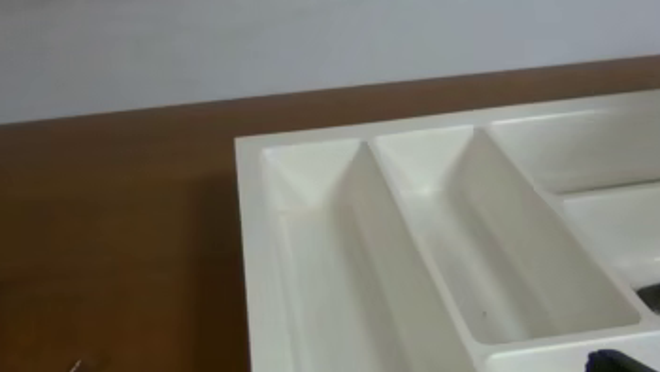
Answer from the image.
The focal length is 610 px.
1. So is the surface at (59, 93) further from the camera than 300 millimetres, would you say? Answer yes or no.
Yes.
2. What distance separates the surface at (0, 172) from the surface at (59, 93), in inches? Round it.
4 inches.
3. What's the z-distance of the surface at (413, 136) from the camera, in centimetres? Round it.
43 centimetres.
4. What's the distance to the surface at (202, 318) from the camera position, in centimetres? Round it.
35 centimetres.
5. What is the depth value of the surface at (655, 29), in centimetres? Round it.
65 centimetres.
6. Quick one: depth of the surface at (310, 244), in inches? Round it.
16 inches.
